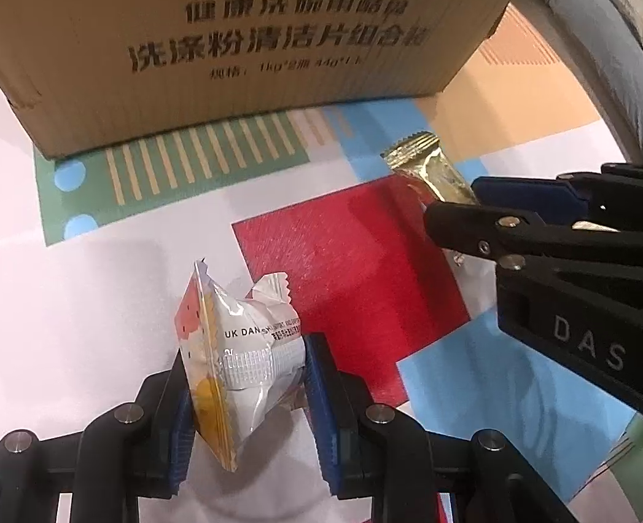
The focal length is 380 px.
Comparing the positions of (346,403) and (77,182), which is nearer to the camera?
(346,403)

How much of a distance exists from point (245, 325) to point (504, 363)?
6.21 inches

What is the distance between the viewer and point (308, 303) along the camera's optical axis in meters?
0.163

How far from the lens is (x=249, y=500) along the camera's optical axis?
0.440ft

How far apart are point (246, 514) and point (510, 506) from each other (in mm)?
119

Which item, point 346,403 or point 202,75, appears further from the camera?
point 202,75

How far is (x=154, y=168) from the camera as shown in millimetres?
159

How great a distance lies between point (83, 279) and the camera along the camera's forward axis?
0.453 feet

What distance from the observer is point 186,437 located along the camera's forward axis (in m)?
0.077

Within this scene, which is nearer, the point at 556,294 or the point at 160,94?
the point at 556,294

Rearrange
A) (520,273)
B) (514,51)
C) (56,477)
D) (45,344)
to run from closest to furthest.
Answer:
(56,477), (520,273), (45,344), (514,51)

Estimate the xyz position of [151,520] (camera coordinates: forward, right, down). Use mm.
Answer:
(120, -66, 111)

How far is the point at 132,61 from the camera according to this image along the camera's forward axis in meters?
0.109

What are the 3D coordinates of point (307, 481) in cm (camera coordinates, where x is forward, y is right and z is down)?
(14.3, -0.2, 9.4)

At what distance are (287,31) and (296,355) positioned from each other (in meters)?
0.116

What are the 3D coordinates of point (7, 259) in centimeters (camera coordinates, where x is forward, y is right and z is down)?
(12.9, -14.2, 0.1)

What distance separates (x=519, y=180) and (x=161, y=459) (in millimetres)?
155

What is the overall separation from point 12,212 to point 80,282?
0.054 m

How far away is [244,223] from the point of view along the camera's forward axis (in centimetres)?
16.4

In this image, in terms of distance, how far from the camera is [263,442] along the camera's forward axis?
0.143 m

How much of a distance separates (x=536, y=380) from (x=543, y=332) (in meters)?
0.148

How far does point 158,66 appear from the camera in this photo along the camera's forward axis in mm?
117

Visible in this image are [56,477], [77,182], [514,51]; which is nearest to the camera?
[56,477]
